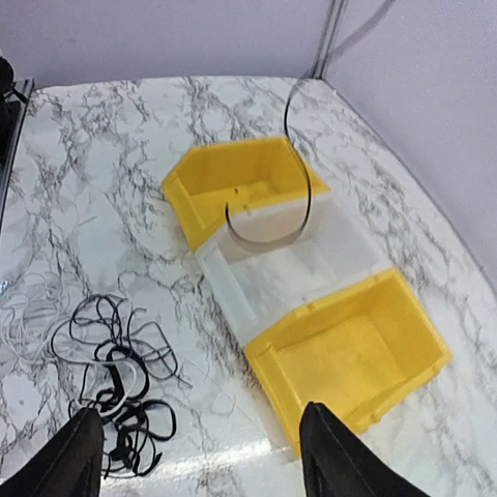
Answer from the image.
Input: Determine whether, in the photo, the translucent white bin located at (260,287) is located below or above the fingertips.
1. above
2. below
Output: 1
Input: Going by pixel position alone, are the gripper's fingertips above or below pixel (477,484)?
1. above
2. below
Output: 1
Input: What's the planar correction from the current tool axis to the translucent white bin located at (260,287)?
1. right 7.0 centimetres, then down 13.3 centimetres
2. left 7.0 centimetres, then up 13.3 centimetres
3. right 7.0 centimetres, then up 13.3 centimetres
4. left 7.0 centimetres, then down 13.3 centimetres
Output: 1
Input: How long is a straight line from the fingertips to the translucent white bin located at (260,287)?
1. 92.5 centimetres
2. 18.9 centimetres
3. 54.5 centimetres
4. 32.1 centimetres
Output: 4
